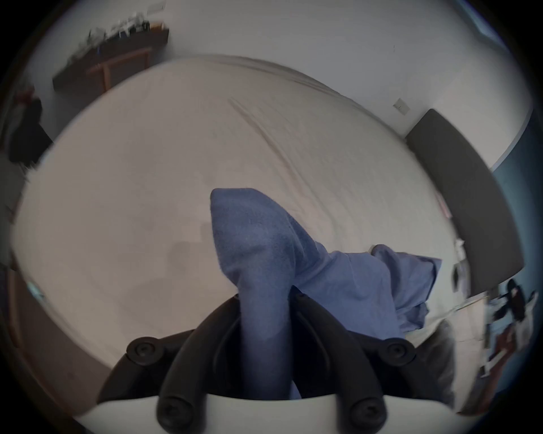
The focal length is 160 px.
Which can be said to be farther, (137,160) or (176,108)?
(176,108)

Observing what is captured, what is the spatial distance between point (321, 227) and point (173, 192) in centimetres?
21.8

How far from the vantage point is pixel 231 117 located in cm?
30.4

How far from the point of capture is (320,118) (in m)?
0.451

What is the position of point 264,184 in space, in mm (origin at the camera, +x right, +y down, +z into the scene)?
(-12, -50, 241)

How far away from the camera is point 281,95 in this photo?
46.2 cm

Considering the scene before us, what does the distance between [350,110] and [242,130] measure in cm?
76.7

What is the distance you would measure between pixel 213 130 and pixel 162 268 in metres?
0.254

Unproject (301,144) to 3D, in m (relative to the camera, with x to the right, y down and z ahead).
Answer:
(0.064, -0.161, 0.327)

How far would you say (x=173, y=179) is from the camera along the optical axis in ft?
0.650

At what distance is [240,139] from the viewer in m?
0.275

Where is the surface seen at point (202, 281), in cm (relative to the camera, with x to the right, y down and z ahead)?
(-7.6, 7.0, 15.6)

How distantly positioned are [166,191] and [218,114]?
0.741 ft

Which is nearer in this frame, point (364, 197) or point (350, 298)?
point (350, 298)

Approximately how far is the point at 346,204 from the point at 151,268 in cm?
31.9

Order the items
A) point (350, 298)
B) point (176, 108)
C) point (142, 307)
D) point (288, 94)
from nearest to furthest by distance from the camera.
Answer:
point (142, 307), point (350, 298), point (176, 108), point (288, 94)

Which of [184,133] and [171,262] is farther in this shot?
[184,133]

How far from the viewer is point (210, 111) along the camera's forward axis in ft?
0.973

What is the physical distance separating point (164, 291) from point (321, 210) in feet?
0.807

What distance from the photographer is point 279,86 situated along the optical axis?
523 mm

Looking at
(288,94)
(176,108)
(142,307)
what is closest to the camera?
(142,307)

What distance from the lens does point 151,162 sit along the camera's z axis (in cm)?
19.8

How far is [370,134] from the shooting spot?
0.590 metres
